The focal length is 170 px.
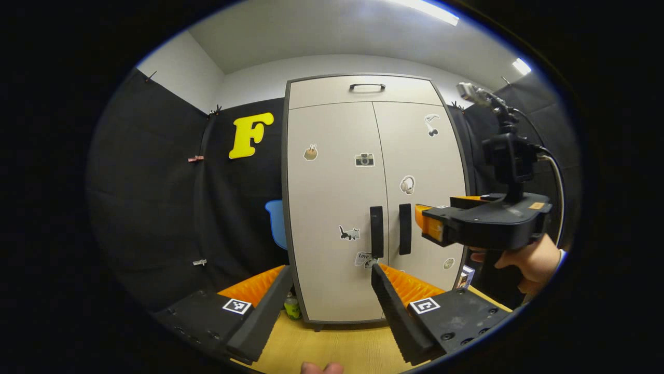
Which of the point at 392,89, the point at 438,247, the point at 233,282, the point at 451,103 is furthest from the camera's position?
the point at 451,103

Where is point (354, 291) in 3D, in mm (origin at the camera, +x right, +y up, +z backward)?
(73, -349, -416)

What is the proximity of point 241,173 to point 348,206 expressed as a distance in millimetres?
686

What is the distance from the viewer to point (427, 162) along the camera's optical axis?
0.408m

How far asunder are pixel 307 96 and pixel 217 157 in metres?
0.719

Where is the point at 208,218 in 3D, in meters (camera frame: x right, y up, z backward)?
(-0.715, -0.193, -0.771)

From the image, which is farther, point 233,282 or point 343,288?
point 233,282

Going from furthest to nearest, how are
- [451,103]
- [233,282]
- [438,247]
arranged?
[451,103] → [233,282] → [438,247]

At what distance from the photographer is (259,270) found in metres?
0.795

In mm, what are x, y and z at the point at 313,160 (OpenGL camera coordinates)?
(-46, 89, -437)

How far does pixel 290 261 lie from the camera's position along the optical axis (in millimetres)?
427

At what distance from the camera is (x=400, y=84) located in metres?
0.435

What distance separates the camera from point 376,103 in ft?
1.435

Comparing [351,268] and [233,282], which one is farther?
[233,282]

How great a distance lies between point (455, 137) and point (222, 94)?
1576mm

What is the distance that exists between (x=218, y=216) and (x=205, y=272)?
1.446ft

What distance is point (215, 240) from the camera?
76.6 centimetres

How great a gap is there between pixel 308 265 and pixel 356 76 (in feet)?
2.347

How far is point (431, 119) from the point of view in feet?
1.355

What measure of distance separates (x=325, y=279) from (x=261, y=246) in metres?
0.527

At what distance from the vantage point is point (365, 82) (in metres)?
0.447

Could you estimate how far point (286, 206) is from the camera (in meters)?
0.433

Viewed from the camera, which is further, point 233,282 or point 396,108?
point 233,282
